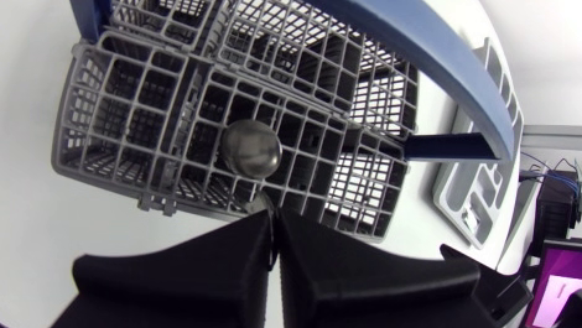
Q1. The surface at column 401, row 180 from the surface at column 499, row 114, distance? Reply in plain English.
A1. Straight-line distance, the surface at column 401, row 180 to the surface at column 499, row 114: 0.116 meters.

Q2. From the viewpoint of this shot, is the surface at column 436, row 152 under 0.3 meters away? Reply YES or NO.
A2. YES.

Q3. how far is it the surface at column 67, row 209 to the surface at column 360, row 228
Reply in plain English.
A3. The straight-line distance between the surface at column 67, row 209 and the surface at column 360, row 228 is 0.249 meters.

Q4. Based on this photo, what's the distance between the surface at column 436, row 152 and the surface at column 434, row 165? Reply in plain English.
A4. The distance from the surface at column 436, row 152 to the surface at column 434, row 165 is 0.281 meters.

Q5. What distance separates the surface at column 499, row 114 from the camera? Reply in plain English.
A5. The surface at column 499, row 114 has a depth from the camera of 0.087 meters.

Q6. which one closer to camera, the surface at column 401, row 180 or the surface at column 434, row 165? Reply in plain English.
A6. The nearer to the camera, of the surface at column 401, row 180 and the surface at column 434, row 165, is the surface at column 401, row 180.

Q7. In this picture, how far from the camera is the surface at column 260, row 166? Reply in plain English.
A7. From the viewpoint of this photo, the surface at column 260, row 166 is 0.122 meters away.

Q8. what depth is the surface at column 360, row 228 at
Reply in plain English.
A8. Relative to the camera, the surface at column 360, row 228 sits at a depth of 0.197 meters.

